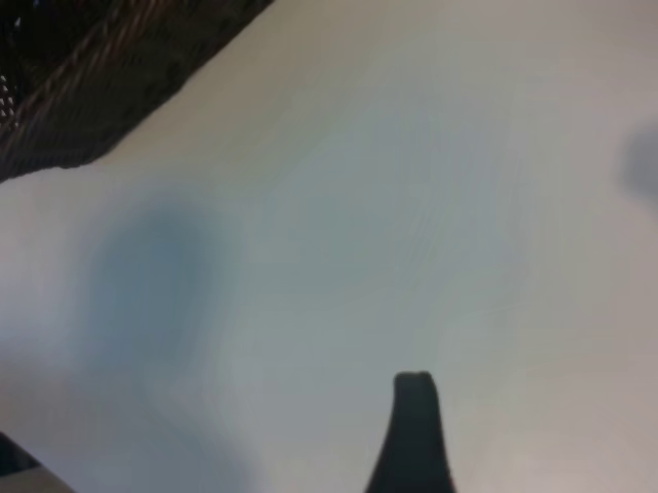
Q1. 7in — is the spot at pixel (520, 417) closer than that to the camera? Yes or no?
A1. No.

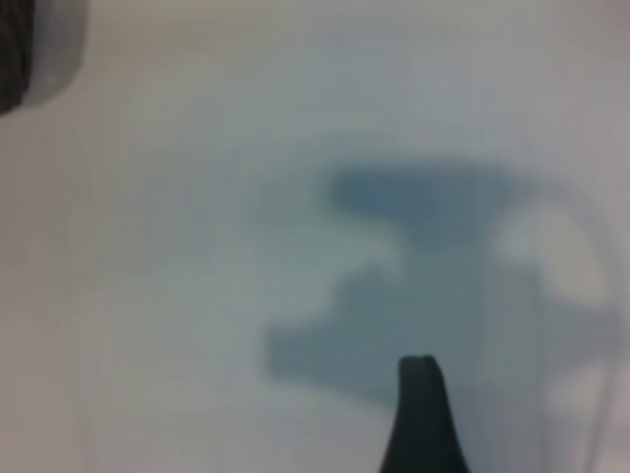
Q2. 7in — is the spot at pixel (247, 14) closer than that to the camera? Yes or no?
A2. No.

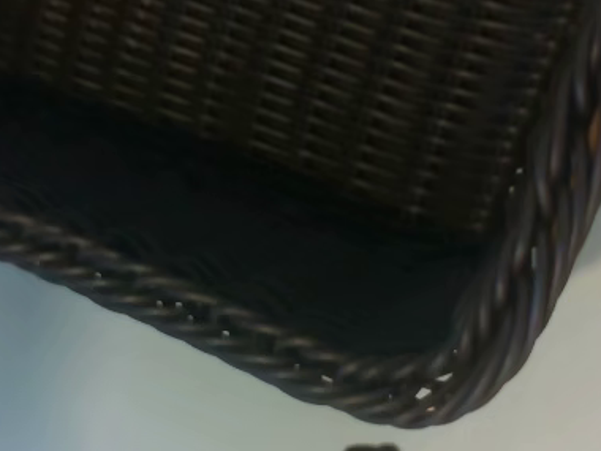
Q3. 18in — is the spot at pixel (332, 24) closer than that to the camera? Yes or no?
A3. Yes.

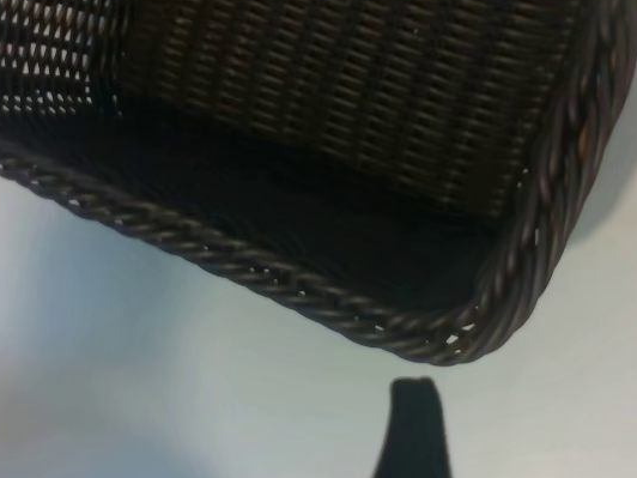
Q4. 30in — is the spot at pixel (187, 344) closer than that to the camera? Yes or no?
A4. Yes.

